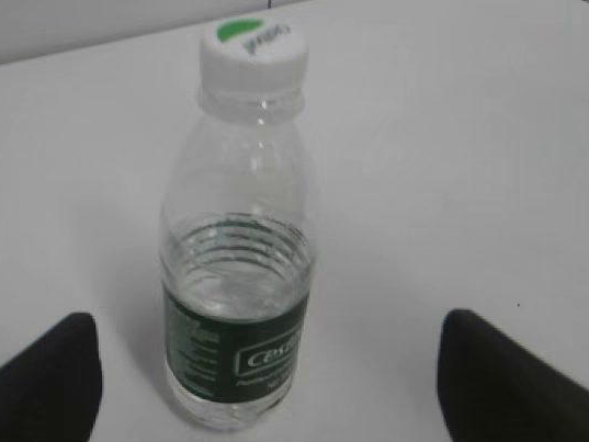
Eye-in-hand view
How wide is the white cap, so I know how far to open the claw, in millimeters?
approx. 32 mm
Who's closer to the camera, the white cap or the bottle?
the white cap
